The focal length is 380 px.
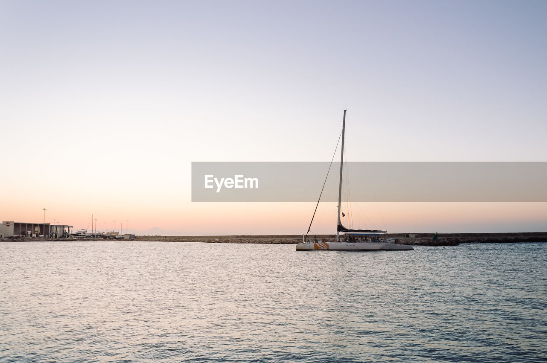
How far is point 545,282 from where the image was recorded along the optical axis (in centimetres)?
4128

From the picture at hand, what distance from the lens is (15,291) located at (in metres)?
38.8

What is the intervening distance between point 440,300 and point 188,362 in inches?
900

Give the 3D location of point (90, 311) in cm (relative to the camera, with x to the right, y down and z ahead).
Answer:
(-1391, 989, 2922)

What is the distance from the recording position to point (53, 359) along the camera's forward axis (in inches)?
730

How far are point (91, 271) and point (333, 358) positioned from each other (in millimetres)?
50825

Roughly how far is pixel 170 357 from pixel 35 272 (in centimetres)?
4927

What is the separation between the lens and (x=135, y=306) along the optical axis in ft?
102

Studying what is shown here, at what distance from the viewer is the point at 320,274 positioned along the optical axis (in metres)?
49.8

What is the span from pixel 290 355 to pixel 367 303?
14.1 metres

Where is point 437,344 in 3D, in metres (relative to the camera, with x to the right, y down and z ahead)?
(8.63, 8.60, 20.16)

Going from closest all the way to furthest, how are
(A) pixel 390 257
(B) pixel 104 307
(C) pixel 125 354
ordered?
(C) pixel 125 354 → (B) pixel 104 307 → (A) pixel 390 257

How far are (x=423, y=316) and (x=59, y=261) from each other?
7616 centimetres

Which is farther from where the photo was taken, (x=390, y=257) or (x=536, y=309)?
(x=390, y=257)

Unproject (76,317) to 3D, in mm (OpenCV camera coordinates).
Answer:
(-13861, 9611, 26969)

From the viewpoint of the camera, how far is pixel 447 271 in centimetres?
5231

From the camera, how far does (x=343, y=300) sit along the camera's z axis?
31922mm

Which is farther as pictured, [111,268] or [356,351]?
[111,268]

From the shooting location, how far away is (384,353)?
18.9 m

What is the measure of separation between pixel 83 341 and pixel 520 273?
5019cm

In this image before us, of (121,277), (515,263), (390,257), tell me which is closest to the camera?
(121,277)

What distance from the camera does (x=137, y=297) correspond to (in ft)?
116

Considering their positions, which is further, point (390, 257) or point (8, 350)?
point (390, 257)
